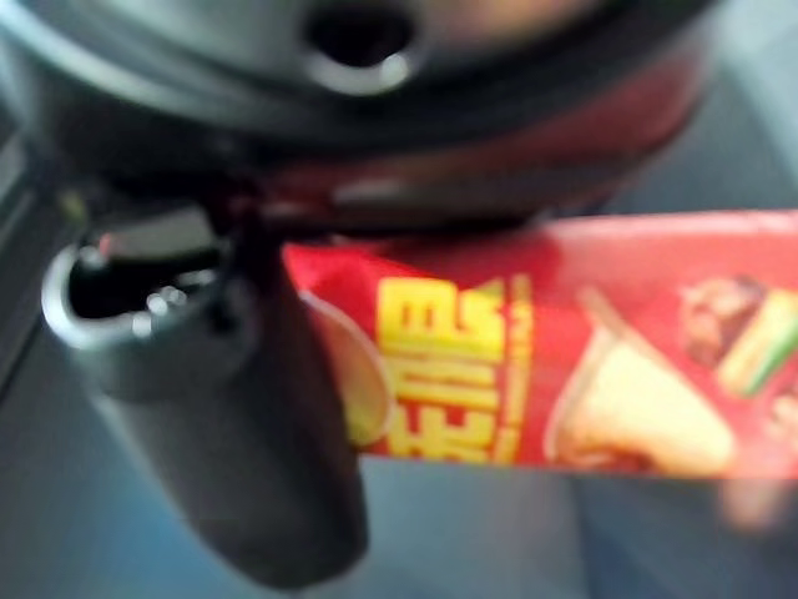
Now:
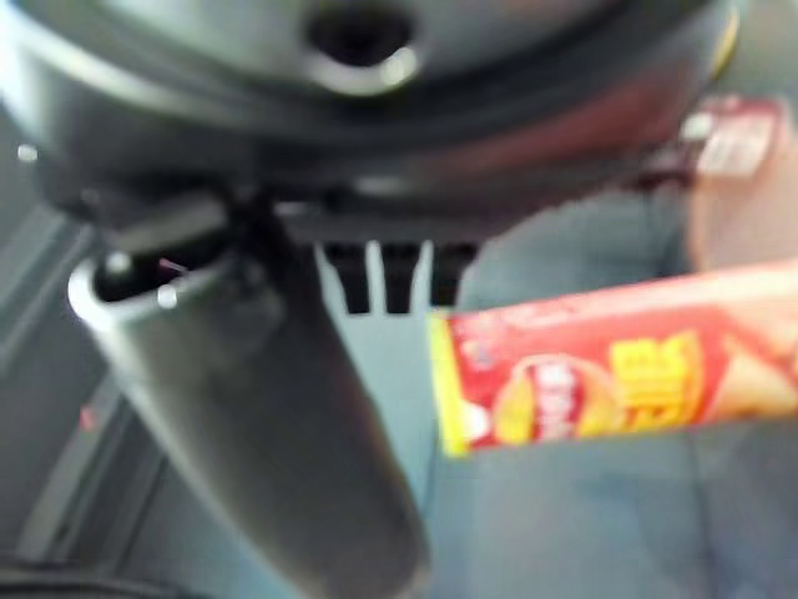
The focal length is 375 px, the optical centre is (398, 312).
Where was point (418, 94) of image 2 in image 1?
on the gripper
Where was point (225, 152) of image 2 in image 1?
on the gripper
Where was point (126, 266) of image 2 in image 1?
on the gripper
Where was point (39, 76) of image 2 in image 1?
on the gripper
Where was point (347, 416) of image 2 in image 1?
on the gripper
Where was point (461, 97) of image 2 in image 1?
on the gripper
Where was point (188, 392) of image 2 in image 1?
on the gripper
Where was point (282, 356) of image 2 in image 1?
on the gripper
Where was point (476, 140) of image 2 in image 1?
on the gripper
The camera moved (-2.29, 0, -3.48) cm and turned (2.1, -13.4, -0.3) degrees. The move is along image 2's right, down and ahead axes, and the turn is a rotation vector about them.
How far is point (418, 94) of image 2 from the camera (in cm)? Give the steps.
Match in image 1: it moves with the camera, so can't triangulate
Estimated depth ≈ 4.6 cm
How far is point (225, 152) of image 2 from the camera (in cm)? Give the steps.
Match in image 1: it moves with the camera, so can't triangulate
Estimated depth ≈ 4.6 cm
